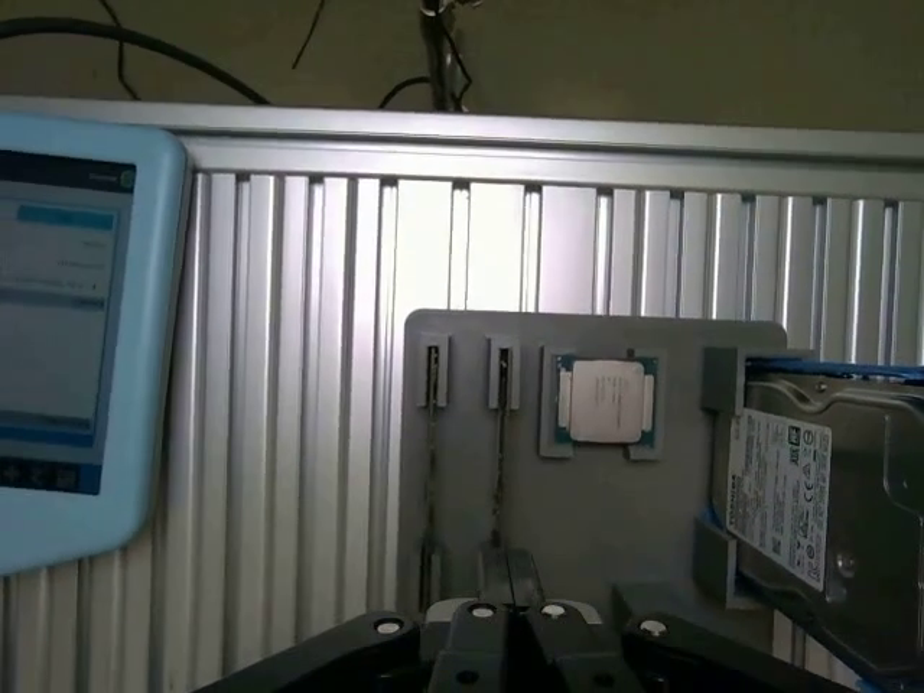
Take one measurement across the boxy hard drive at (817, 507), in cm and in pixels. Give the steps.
Real span ≈ 10.6 cm
Opposite edges: (817, 363), (817, 638)
Apparent span = 638 - 363 = 275 px
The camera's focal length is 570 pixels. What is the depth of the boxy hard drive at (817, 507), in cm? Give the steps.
Distance = focal length * real span / apparent span = 570 * 10.6 / 275 = 22.0 cm
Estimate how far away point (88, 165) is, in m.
0.278
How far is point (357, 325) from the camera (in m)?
0.312
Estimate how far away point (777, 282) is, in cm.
31.5
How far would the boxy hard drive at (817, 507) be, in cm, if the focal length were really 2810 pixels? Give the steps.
Distance = focal length * real span / apparent span = 2810 * 10.6 / 275 = 108.3 cm
